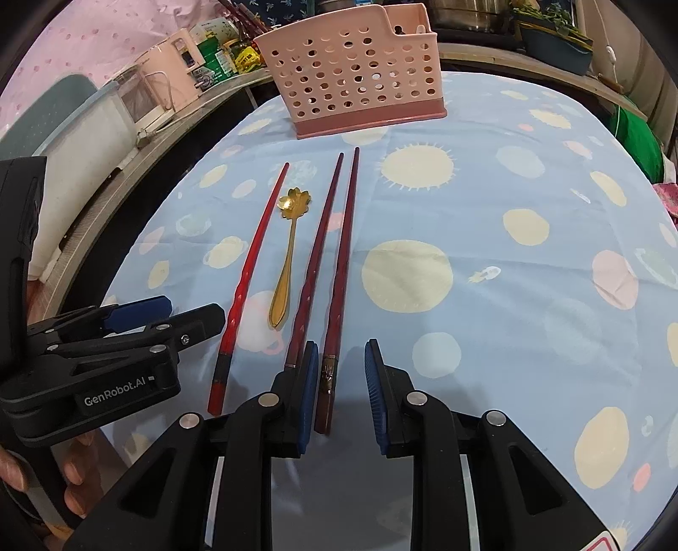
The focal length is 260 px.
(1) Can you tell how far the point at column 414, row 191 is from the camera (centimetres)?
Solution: It's 18.4 centimetres away.
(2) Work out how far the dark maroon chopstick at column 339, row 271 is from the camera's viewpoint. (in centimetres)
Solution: Its depth is about 16.2 centimetres.
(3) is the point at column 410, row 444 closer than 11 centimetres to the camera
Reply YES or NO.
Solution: YES
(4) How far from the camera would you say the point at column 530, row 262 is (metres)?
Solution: Roughly 0.129 metres from the viewpoint.
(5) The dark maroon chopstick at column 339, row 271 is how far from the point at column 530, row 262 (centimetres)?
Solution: ~12.1 centimetres
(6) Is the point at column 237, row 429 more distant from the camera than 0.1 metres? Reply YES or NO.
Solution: NO
